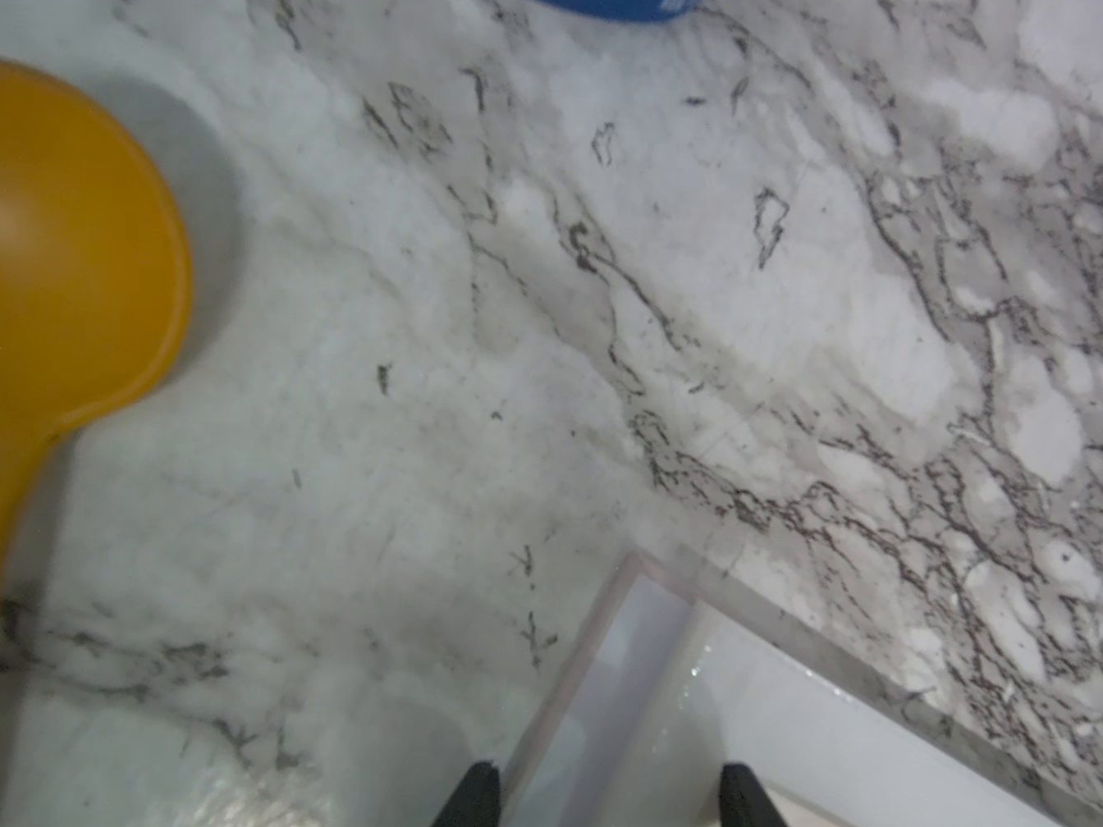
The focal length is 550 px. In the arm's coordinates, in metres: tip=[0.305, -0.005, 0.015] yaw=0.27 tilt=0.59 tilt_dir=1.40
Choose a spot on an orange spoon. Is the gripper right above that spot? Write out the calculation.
Orange spoon: pixel (10, 258)
Going straight down, the gripper lands at: (600, 786)
Error right in the image ~ -0.081 m
Error up in the image ~ 0.077 m
Image right, in the arm's axes = (cos(yaw), sin(yaw)) = (cos(0.27), sin(0.27)) = (0.964, 0.267)
Image up, in the arm's axes = (-sin(yaw), cos(yaw)) = (-0.267, 0.964)
Move = error right * image right + error up * image up = -0.081 * (0.964, 0.267) + 0.077 * (-0.267, 0.964) = (-0.099, 0.053) m
Goal = tip + move = (0.305, -0.005) + (-0.099, 0.053) = (0.206, 0.048) m
Distance to move = sqrt((-0.099)**2 + 0.053**2) = 0.112 m
Lined up (within 0.02 m)? 0.112 >= 0.02, so no
